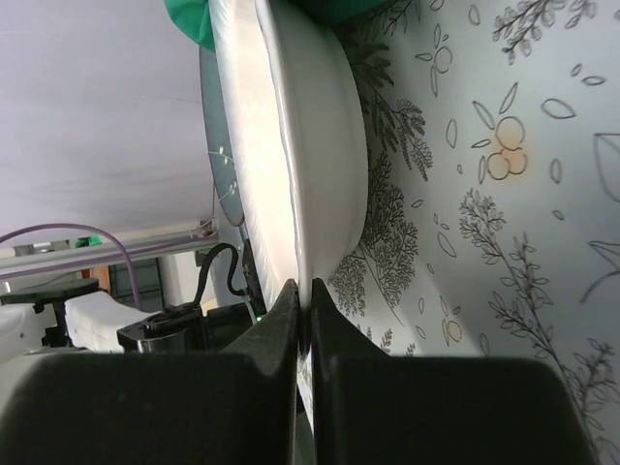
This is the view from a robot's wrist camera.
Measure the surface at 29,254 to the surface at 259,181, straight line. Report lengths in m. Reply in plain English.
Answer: The segment joining the surface at 29,254 and the surface at 259,181 has a length of 0.617 metres.
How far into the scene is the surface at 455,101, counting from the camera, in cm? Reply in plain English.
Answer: The camera is separated from the surface at 455,101 by 12.2 centimetres.
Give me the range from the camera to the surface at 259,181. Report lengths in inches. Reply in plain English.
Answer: From the viewpoint of this photo, the surface at 259,181 is 9.8 inches away.
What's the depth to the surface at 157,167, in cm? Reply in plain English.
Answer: The surface at 157,167 is at a depth of 59.1 centimetres.
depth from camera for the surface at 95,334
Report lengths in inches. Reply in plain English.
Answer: Along the camera's viewing axis, the surface at 95,334 is 16.9 inches out.
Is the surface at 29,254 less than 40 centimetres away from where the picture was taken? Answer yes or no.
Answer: No.
